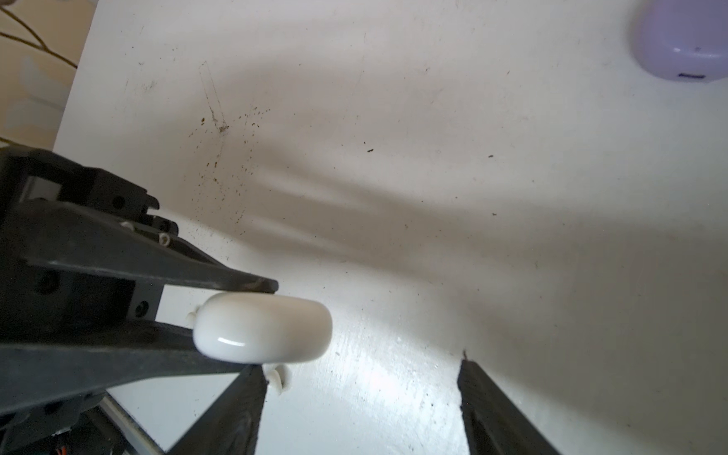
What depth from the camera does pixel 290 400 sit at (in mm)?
195

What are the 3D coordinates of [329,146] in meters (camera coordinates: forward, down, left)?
(0.206, -0.057, 0.026)

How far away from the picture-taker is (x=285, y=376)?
0.655 ft

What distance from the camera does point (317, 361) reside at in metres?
0.191

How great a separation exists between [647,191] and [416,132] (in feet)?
0.389

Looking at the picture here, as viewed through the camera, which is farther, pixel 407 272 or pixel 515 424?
pixel 407 272

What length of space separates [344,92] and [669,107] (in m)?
0.182

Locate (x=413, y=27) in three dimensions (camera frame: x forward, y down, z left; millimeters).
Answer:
(191, -131, -35)

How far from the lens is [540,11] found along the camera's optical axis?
16.0cm

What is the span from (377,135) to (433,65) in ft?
0.181

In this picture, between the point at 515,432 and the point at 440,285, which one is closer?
the point at 515,432

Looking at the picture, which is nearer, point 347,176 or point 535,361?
point 535,361

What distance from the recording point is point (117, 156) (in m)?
0.323

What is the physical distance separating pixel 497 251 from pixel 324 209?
0.115 m

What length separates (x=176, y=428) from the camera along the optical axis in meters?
0.235

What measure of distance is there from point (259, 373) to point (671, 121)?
20.7 centimetres

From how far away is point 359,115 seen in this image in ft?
0.654

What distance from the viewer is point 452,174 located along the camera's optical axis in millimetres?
169

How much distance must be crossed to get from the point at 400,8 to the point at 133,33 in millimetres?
362

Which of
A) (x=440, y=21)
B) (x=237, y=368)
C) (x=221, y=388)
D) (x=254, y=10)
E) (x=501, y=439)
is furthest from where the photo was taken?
(x=254, y=10)

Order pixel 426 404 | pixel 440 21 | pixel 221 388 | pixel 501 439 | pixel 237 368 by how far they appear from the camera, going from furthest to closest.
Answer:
pixel 221 388
pixel 440 21
pixel 426 404
pixel 237 368
pixel 501 439

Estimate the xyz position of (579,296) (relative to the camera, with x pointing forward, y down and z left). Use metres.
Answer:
(0.139, 0.031, -0.106)

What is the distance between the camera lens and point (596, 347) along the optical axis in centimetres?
13.5
